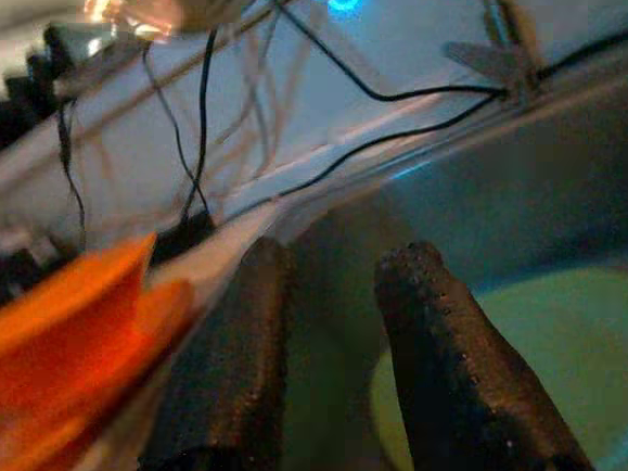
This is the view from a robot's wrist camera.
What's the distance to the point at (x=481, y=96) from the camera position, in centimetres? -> Approximately 44.1 centimetres.
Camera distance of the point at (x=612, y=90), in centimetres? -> Approximately 34.3 centimetres.
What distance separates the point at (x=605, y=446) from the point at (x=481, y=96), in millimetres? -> Approximately 328 millimetres.
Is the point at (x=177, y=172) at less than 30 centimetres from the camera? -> No.
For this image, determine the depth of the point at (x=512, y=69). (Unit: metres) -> Approximately 0.364 metres.
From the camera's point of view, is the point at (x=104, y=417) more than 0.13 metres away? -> Yes.
